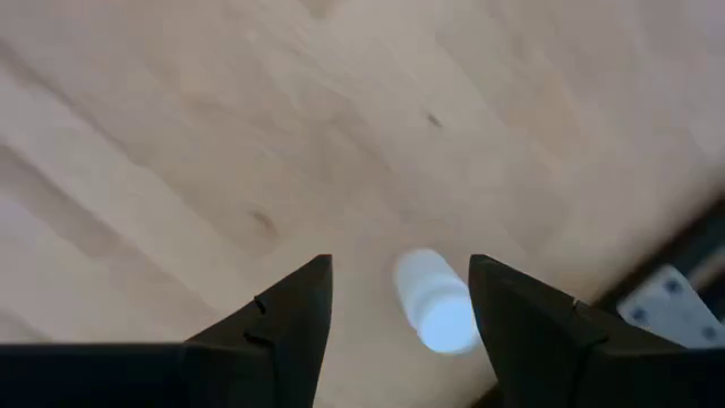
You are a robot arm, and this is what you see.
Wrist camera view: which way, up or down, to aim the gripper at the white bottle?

down

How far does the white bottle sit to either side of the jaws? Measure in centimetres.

2.7 right

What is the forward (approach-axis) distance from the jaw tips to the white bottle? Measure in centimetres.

6.7

